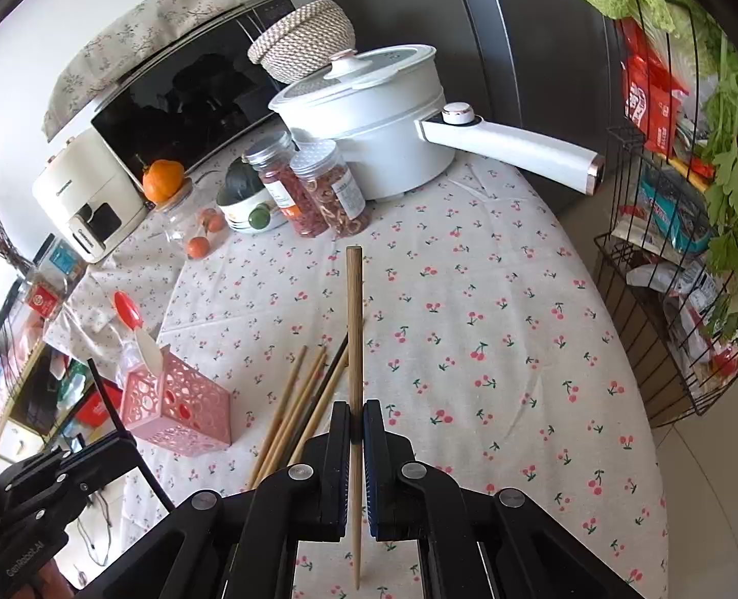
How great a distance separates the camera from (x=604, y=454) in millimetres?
161

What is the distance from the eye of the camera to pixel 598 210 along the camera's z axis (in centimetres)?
65.4

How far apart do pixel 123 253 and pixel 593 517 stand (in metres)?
0.888

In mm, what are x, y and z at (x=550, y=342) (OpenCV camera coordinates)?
(155, 33, 236)

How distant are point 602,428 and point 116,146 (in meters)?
0.796

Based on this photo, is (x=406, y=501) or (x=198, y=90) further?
(x=198, y=90)

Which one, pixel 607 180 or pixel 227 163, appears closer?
pixel 227 163

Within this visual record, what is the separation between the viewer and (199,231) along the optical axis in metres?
0.517

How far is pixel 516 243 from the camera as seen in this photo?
310 millimetres

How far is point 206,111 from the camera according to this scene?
474mm

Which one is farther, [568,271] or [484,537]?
[568,271]

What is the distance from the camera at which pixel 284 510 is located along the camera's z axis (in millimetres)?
58

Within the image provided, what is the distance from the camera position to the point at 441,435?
0.733ft

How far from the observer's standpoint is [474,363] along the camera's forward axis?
25.2 cm

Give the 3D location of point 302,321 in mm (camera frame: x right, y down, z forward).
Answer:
(-74, 24, 344)

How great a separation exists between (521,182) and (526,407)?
294mm

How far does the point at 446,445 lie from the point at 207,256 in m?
0.490

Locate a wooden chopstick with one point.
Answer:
(354,329)
